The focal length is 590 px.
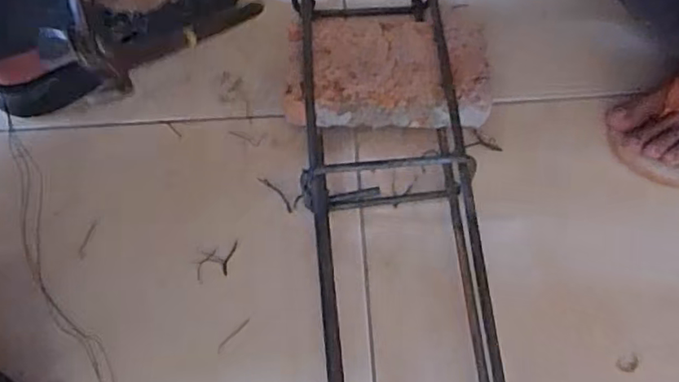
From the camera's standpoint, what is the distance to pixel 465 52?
51.6 centimetres

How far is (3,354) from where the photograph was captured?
0.485 m

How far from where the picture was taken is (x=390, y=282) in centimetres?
49.5

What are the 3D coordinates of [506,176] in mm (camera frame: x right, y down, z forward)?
(155, -14, 549)

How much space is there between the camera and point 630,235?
513 millimetres

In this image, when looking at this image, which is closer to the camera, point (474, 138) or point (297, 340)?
point (297, 340)

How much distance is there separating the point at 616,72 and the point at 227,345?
0.435 metres

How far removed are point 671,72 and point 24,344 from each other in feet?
2.015

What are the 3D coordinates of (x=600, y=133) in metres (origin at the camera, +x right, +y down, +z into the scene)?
(0.240, -0.053, 0.545)

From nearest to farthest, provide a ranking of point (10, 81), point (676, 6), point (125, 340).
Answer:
point (676, 6), point (125, 340), point (10, 81)

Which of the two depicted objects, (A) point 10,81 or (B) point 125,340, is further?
(A) point 10,81

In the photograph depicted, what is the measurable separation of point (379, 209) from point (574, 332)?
0.192m

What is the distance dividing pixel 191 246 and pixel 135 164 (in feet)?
0.340

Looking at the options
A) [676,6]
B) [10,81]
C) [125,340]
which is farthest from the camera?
[10,81]

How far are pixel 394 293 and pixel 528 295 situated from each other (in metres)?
0.116

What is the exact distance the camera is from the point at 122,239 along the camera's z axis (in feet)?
1.710

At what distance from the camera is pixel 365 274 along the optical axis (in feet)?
1.643

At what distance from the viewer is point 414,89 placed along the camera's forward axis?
1.658 ft

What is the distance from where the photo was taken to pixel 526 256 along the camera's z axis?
1.697 feet

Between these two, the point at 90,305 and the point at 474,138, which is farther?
the point at 474,138

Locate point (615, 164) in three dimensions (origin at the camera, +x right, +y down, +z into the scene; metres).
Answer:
(0.249, -0.024, 0.534)

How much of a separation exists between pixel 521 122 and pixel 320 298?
0.255 metres

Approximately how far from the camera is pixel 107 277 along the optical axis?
19.95 inches
